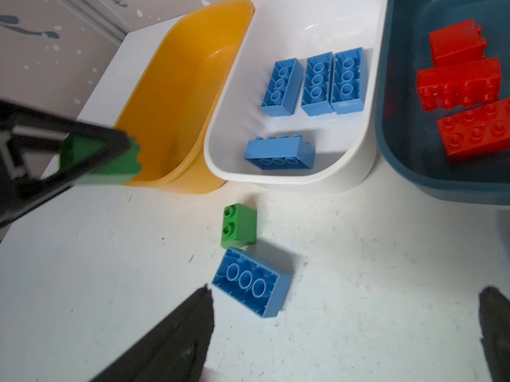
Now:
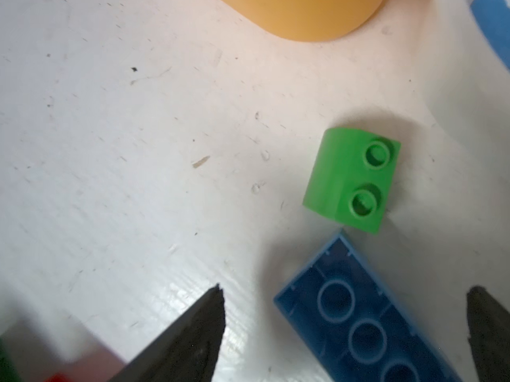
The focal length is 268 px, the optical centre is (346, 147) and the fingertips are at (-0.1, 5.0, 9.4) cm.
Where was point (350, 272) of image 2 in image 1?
[236, 259]
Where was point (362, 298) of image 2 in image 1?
[242, 265]
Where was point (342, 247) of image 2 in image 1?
[229, 251]
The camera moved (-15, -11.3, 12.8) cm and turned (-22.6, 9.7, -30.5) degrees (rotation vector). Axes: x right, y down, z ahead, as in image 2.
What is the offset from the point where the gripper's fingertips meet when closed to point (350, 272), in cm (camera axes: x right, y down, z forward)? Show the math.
Match in image 1: (236, 259)
Lens distortion: small
With the camera's turn undone = (236, 259) rotated by (22.6, -9.7, 30.5) degrees = (168, 71)
Shift in y = 71 - 272 = -201 px
Pixels from centre = 71 - 147 = -76 px
Depth = (focal length × move down - pixels from centre × move ahead) / shift = (268 × (-11.3) - (-76) × 12.8) / (-201) = (-3028.4 - (-972.8)) / (-201) = -2055.6 / (-201) = 10.2 cm
Right of the camera ≈ 0.2 cm
Down from the camera ≈ 4.5 cm
Offset = (right, down, depth) - fingertips = (0.2, 4.5, 10.2) - (-0.1, 5.0, 9.4) = (0.3, -0.5, 0.8) cm
Between the fingers? maybe
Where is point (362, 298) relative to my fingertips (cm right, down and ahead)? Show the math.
Match in image 1: (242, 265)
Lens distortion: small
With the camera's turn undone = (242, 265) rotated by (22.6, -9.7, 30.5) degrees = (173, 80)
Shift in y = 80 - 298 = -218 px
Pixels from centre = 80 - 147 = -67 px
Depth = (focal length × move down - pixels from centre × move ahead) / shift = (268 × (-11.3) - (-67) × 12.8) / (-218) = (-3028.4 - (-857.6)) / (-218) = -2170.8 / (-218) = 10.0 cm
Right of the camera ≈ 0.6 cm
Down from the camera ≈ 5.3 cm
Offset = (right, down, depth) - fingertips = (0.6, 5.3, 10.0) - (-0.1, 5.0, 9.4) = (0.7, 0.3, 0.6) cm
Between the fingers? yes
